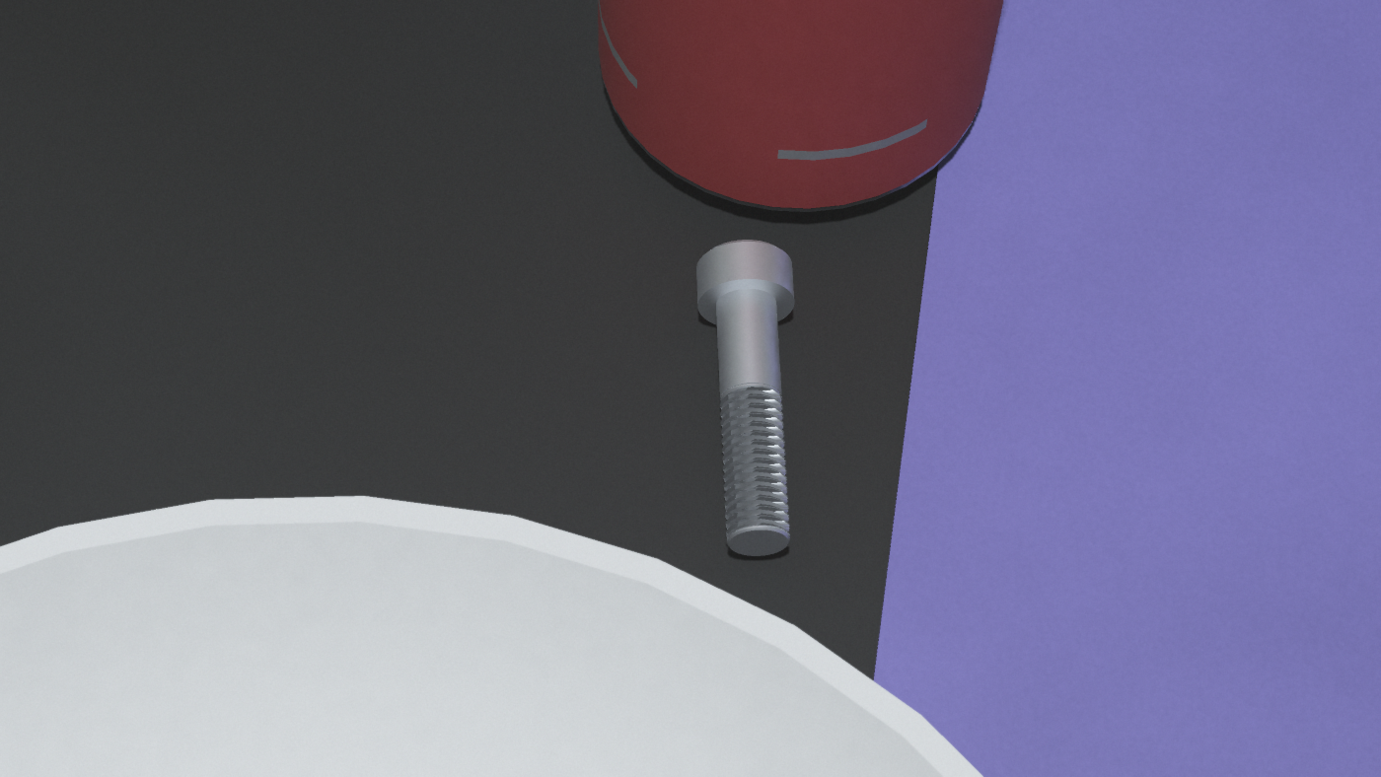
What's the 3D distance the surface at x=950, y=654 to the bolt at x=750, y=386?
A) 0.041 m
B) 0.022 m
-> A
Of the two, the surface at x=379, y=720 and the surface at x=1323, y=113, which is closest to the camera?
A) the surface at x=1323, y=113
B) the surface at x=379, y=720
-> B
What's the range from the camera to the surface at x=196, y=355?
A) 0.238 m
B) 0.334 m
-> B
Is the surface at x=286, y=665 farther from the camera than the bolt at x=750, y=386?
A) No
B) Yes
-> A
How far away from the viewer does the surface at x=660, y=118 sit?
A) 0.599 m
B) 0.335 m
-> B
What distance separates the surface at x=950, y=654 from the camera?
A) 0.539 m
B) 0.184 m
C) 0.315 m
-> C
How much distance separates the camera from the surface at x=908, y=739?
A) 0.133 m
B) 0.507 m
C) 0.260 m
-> C
